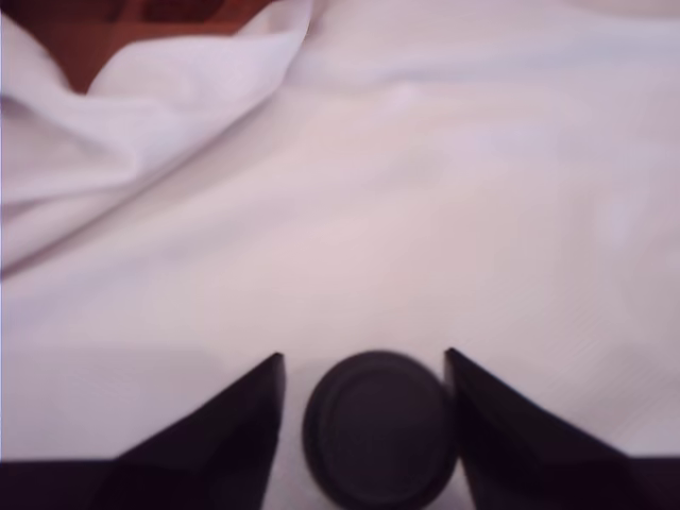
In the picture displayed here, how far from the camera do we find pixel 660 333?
177 mm

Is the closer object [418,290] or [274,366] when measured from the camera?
[274,366]

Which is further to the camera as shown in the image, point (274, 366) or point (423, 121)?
point (423, 121)

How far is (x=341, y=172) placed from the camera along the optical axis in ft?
0.663

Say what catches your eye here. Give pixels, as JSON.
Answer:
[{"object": "grey coffee capsule", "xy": [379, 430]}]

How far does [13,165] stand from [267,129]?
0.102 meters

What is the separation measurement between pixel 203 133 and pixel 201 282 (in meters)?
0.062

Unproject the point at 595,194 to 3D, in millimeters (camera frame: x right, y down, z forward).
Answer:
(105, -24, 202)

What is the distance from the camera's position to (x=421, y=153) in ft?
0.681

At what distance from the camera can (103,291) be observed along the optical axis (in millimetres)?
176

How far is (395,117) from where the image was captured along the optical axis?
215 mm

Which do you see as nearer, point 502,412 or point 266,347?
point 502,412

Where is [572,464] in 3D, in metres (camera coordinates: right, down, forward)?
(0.033, 0.030, 0.069)

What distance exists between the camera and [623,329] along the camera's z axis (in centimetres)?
17.6

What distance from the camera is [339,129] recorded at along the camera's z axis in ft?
0.696

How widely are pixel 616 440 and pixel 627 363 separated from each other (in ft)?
0.090

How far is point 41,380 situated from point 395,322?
122 millimetres

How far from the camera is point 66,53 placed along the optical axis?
22.8 centimetres
